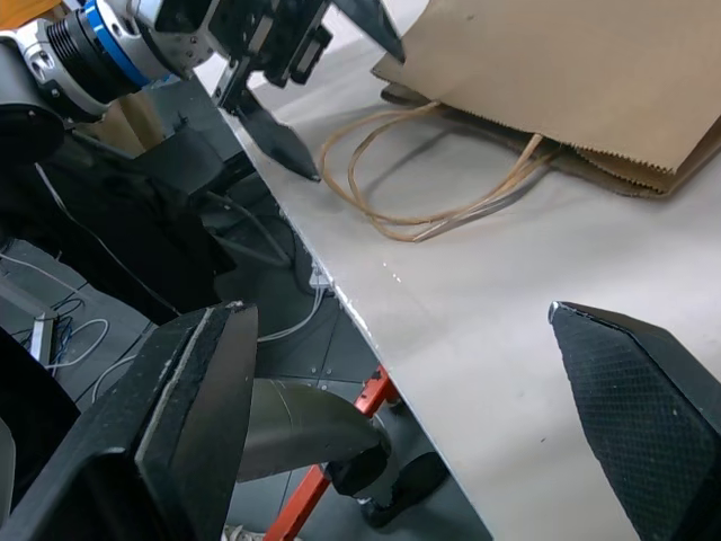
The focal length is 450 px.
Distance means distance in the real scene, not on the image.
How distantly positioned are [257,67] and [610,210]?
202mm

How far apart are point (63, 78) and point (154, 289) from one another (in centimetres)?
72.7

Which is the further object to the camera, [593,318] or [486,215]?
[486,215]

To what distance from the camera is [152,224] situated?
917mm

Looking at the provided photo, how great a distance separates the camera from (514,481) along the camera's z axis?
0.143 meters

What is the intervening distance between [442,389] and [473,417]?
0.017 metres

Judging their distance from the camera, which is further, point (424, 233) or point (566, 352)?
point (424, 233)

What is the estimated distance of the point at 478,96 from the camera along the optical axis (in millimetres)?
244

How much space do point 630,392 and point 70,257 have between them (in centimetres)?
99.2

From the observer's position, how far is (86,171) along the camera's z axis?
0.824m

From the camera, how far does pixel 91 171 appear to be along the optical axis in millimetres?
833

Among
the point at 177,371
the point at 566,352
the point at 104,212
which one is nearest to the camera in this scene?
the point at 177,371

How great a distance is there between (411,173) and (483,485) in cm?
17.4

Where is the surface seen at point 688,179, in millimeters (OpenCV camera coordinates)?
(146, -40, 193)

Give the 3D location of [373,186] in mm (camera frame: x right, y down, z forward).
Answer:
(11, -51, 268)

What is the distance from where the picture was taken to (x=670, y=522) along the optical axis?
0.064m

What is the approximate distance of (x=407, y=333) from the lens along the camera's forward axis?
198mm

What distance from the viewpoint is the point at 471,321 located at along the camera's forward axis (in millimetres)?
190

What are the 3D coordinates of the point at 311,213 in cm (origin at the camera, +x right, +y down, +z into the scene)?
(-2.6, -3.5, 27.0)

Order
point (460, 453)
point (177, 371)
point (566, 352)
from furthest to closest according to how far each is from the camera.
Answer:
point (460, 453) > point (566, 352) > point (177, 371)

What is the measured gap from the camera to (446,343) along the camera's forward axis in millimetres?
188

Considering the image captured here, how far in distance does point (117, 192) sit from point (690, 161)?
0.914 metres

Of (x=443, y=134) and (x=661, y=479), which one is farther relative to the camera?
(x=443, y=134)
